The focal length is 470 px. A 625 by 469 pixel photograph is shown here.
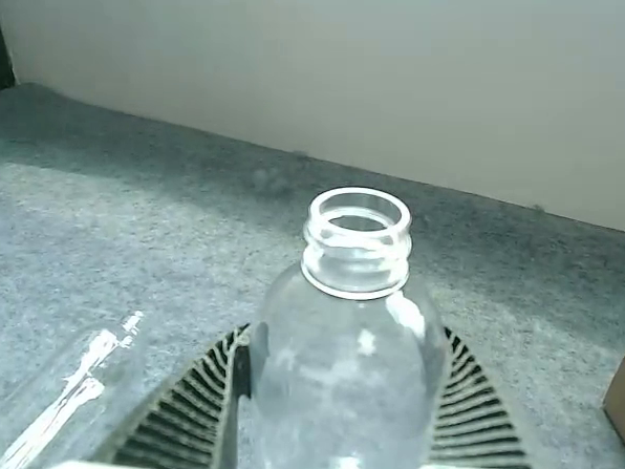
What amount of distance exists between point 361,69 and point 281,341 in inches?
15.73

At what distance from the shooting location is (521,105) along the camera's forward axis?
404mm

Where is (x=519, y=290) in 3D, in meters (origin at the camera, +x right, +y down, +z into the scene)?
(0.150, 0.040, 0.339)

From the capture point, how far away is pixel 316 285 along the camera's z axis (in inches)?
3.81

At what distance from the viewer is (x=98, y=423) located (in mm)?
240

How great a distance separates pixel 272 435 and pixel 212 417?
2.3 centimetres

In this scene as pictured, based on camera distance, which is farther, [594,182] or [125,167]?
[125,167]

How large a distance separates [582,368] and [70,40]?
2.138ft

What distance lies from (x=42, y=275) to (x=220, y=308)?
132 millimetres

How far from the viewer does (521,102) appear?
40.3 centimetres

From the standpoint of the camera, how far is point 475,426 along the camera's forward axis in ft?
0.28

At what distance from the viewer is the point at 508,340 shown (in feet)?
0.97

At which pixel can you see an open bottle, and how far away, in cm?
(357,246), 9.1 cm

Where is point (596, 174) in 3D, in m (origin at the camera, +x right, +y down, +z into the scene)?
(0.245, -0.052, 0.403)

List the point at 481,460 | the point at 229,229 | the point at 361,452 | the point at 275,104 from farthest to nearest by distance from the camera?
1. the point at 275,104
2. the point at 229,229
3. the point at 361,452
4. the point at 481,460

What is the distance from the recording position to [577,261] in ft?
1.21

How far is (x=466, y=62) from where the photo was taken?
408 millimetres

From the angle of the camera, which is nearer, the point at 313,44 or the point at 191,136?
the point at 313,44
